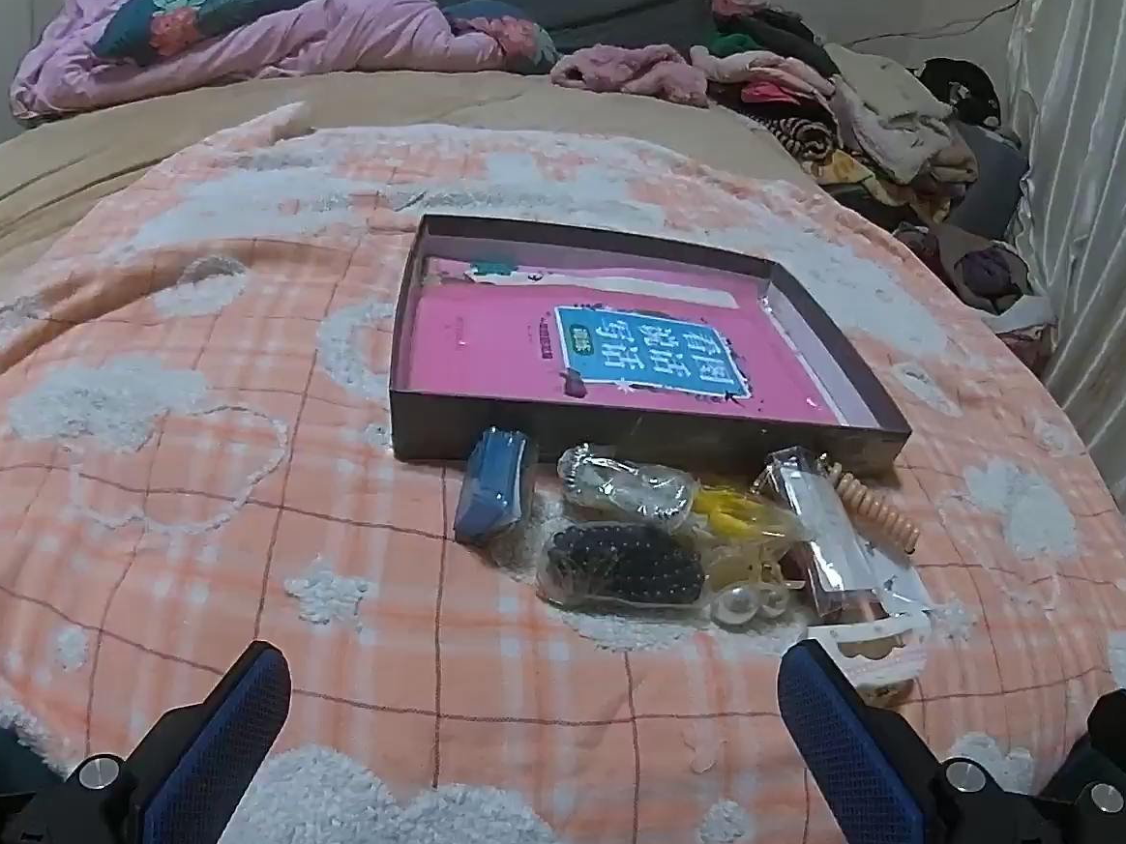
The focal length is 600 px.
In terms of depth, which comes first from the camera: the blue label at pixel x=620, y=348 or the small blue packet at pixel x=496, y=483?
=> The closer one is the small blue packet.
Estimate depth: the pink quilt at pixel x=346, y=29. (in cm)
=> It's about 109.5 centimetres away.
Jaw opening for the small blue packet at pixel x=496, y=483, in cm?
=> That'd be about 2.8 centimetres.
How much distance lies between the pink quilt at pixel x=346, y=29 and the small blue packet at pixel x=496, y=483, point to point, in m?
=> Around 1.473 metres.
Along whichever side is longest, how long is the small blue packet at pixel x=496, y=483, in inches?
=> Looks like 2.0 inches.
